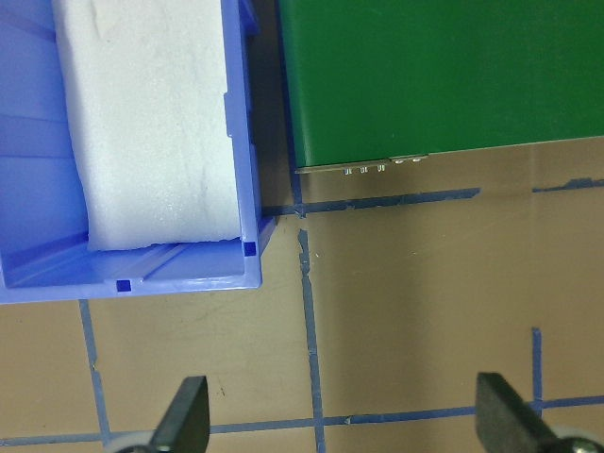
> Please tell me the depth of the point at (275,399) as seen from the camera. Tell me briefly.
I'd say 48.1 cm.
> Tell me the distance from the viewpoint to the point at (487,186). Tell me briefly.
That's 44.1 cm.
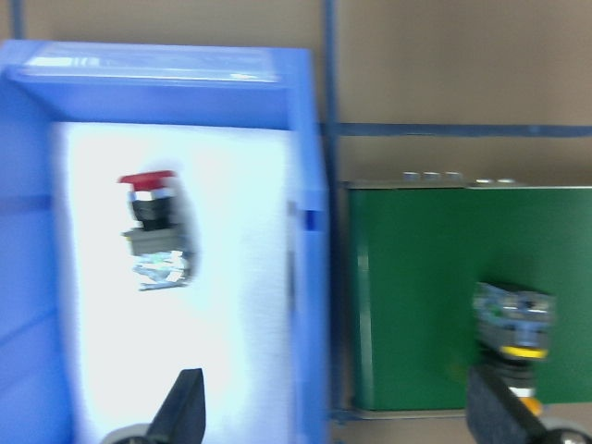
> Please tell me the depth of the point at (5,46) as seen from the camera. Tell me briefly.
I'd say 27.5 cm.
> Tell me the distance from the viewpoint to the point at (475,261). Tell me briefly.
That's 28.4 cm.
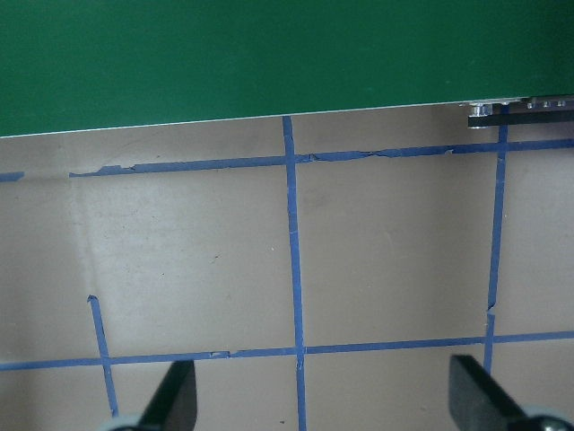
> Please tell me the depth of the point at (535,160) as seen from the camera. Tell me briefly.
I'd say 46.9 cm.
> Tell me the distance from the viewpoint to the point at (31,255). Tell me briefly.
That's 49.1 cm.
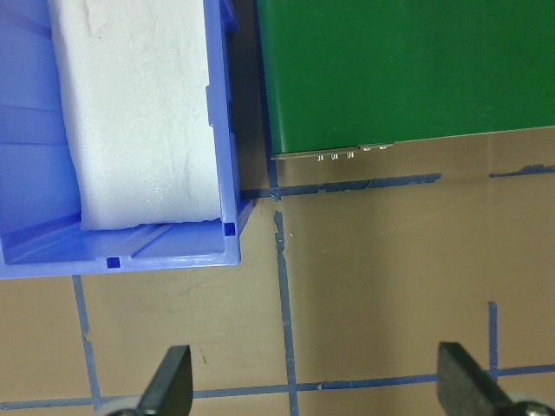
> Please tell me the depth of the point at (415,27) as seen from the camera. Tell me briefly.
I'd say 35.0 cm.
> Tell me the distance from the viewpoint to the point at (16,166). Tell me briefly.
That's 34.2 cm.
